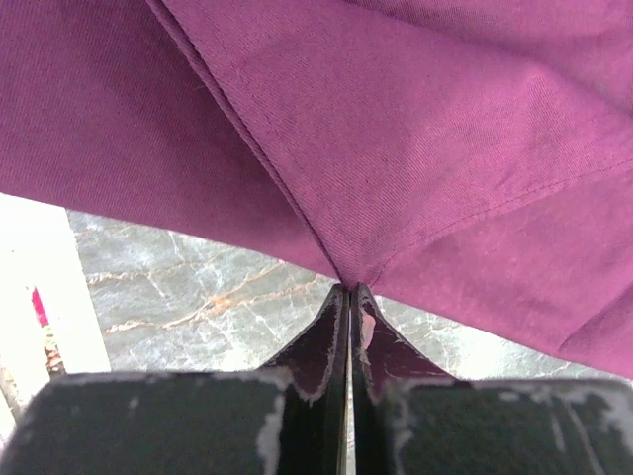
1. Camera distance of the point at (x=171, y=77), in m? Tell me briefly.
Seen from the camera, the point at (x=171, y=77) lies at a depth of 0.150 meters.
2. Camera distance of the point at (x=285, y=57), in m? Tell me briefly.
Seen from the camera, the point at (x=285, y=57) lies at a depth of 0.134 meters.
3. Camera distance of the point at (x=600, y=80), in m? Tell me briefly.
Seen from the camera, the point at (x=600, y=80) lies at a depth of 0.187 meters.
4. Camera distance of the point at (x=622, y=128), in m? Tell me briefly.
Seen from the camera, the point at (x=622, y=128) lies at a depth of 0.171 meters.
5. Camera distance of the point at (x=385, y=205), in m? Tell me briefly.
Seen from the camera, the point at (x=385, y=205) lies at a depth of 0.149 meters.
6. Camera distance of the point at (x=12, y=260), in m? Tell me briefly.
Seen from the camera, the point at (x=12, y=260) lies at a depth of 0.185 meters.
